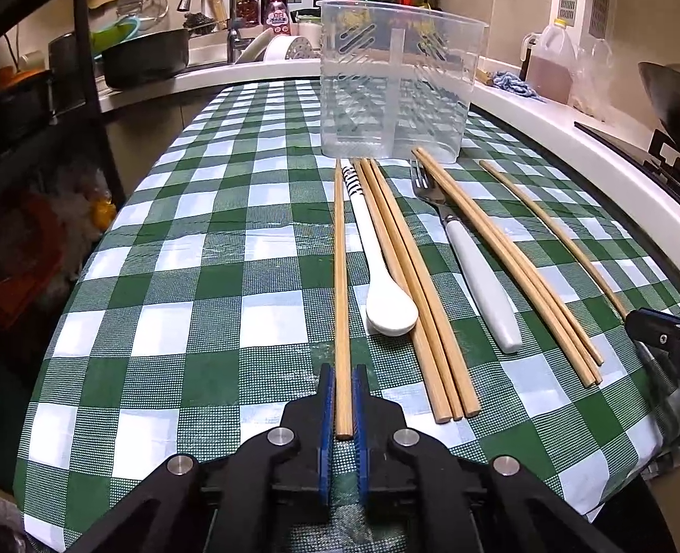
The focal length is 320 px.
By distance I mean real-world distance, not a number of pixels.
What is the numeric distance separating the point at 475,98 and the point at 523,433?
1.875 feet

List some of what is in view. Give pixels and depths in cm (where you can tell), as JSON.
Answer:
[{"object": "checked tabletop", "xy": [185, 277], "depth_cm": 16.9}, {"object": "clear holder", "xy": [396, 87]}]

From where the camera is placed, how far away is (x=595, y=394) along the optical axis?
0.118 m

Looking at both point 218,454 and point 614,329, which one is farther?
point 614,329

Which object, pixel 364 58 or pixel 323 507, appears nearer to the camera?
pixel 323 507

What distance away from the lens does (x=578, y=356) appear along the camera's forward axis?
0.427 ft

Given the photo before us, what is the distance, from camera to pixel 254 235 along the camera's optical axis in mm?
198

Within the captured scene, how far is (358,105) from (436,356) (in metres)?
0.231

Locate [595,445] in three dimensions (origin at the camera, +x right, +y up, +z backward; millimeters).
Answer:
(117, -75, -98)

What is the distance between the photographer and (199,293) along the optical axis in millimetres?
161

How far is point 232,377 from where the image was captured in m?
0.127

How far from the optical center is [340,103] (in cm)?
26.3

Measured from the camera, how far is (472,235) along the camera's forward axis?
210 millimetres

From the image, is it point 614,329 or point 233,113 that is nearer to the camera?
point 614,329

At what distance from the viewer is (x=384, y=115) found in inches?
10.69

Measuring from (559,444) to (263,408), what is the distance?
127 millimetres

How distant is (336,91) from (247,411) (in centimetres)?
25.9

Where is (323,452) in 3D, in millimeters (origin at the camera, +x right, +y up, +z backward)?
(-4, -42, -69)
